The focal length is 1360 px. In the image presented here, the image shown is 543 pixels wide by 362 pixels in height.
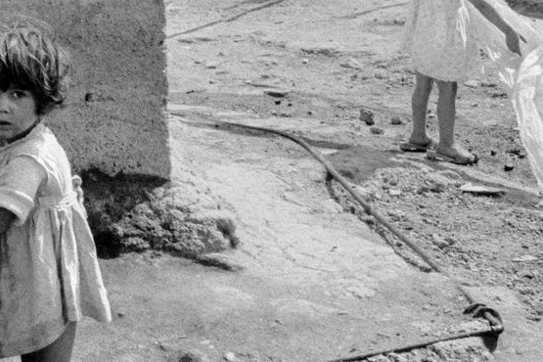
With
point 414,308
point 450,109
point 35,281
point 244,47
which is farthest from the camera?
point 244,47

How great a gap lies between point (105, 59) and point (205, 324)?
0.99 m

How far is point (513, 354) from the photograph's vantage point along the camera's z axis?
4.16 m

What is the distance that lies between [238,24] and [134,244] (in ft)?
18.8

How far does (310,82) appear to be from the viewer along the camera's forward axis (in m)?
8.15

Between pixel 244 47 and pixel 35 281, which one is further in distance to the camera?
pixel 244 47

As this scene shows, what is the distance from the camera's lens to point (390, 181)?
19.8 feet

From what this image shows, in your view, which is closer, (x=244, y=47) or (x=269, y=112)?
(x=269, y=112)

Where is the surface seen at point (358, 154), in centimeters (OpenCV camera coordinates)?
(41, -13, 637)

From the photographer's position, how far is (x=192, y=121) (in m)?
6.75

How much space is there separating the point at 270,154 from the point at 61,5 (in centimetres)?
189

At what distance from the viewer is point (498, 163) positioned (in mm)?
6486

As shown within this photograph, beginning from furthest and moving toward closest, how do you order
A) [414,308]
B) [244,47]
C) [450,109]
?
[244,47], [450,109], [414,308]

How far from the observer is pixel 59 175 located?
3.18 meters

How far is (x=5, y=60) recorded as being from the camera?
306cm

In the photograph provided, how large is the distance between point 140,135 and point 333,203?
1169mm

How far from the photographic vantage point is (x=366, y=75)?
327 inches

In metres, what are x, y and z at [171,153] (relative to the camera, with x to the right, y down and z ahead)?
(-0.37, -0.10, 5.09)

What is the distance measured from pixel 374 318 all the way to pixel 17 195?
154 cm

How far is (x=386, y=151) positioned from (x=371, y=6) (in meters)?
4.25

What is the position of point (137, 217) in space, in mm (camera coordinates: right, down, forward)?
(-449, 122, 4615)

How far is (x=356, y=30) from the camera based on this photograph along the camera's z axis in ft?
31.7

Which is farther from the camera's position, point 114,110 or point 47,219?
point 114,110
